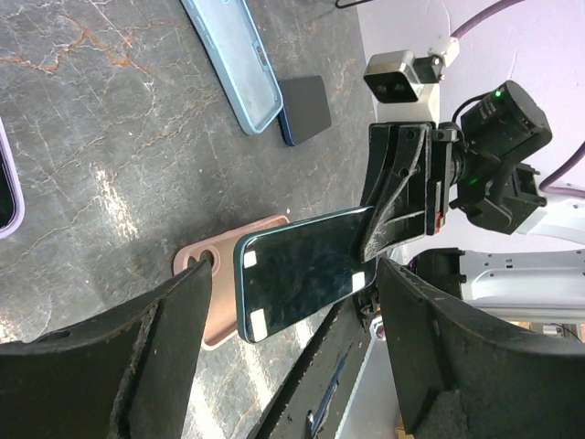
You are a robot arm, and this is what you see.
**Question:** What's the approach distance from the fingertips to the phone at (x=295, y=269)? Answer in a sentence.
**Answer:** The along-axis distance from the fingertips to the phone at (x=295, y=269) works out to 4.6 centimeters.

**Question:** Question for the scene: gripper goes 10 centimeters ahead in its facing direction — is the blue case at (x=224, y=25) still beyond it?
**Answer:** Yes.

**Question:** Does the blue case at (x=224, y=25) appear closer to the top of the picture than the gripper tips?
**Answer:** Yes.

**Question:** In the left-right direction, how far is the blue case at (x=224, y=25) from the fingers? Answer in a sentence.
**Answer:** The left/right gap between the gripper fingers and the blue case at (x=224, y=25) measures 6.2 centimeters left.

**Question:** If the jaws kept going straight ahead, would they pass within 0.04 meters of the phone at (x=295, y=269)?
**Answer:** No.

